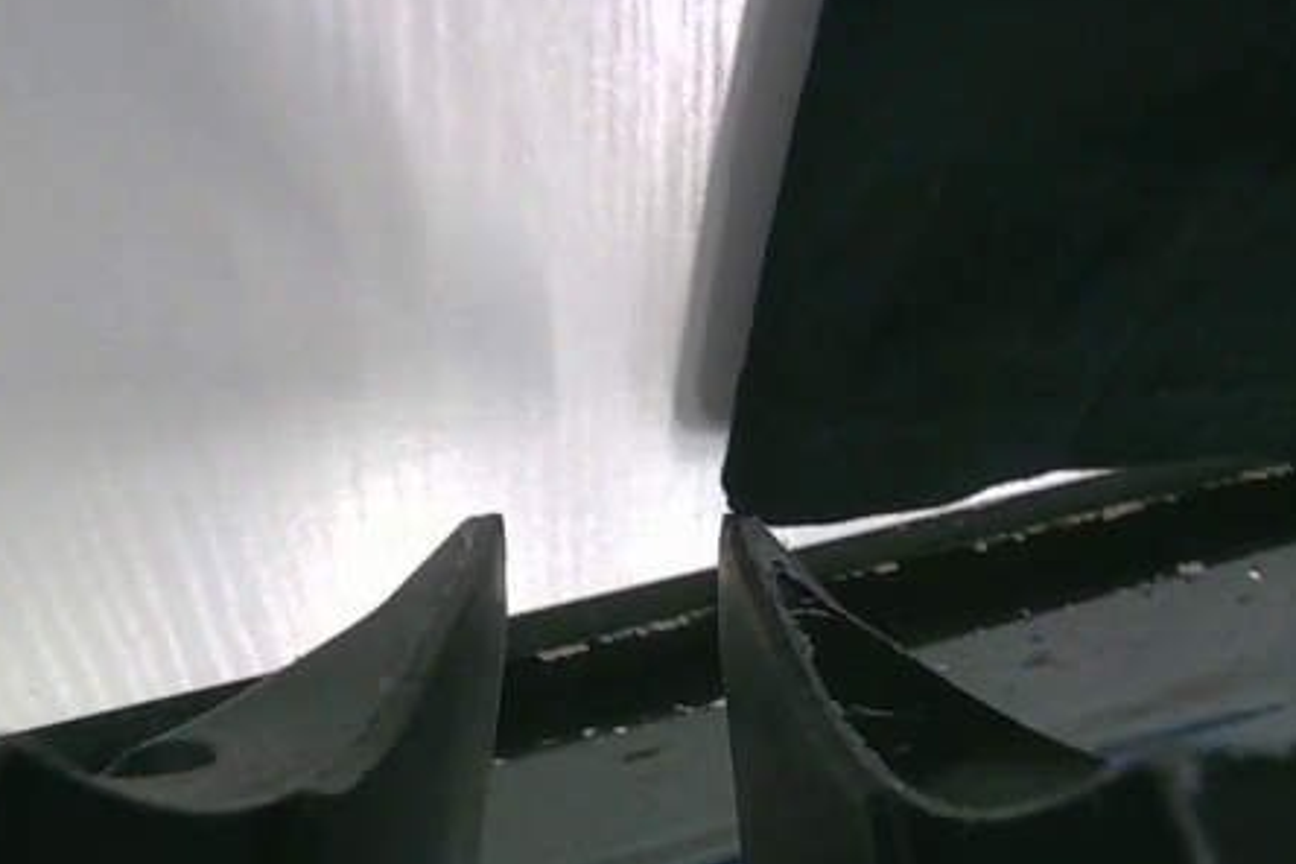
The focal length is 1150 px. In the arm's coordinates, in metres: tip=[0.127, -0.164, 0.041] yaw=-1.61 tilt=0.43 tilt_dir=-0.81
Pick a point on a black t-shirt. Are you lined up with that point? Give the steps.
Black t-shirt: pixel (1139, 135)
Going straight down, the gripper lands at: (533, 397)
Gap right in the image ≈ 0.100 m
Gap up in the image ≈ 0.032 m
Image right, in the arm's axes = (cos(yaw), sin(yaw)) = (cos(-1.61), sin(-1.61)) = (-0.039, -0.999)
Image up, in the arm's axes = (-sin(yaw), cos(yaw)) = (0.999, -0.039)
Move = gap right * image right + gap up * image up = 0.100 * (-0.039, -0.999) + 0.032 * (0.999, -0.039) = (0.028, -0.101) m
Target = tip + move = (0.127, -0.164) + (0.028, -0.101) = (0.155, -0.265) m
Distance to move = sqrt(0.028^2 + (-0.101)^2) = 0.105 m
Lined up (within 0.02 m)? 0.105 >= 0.02, so no
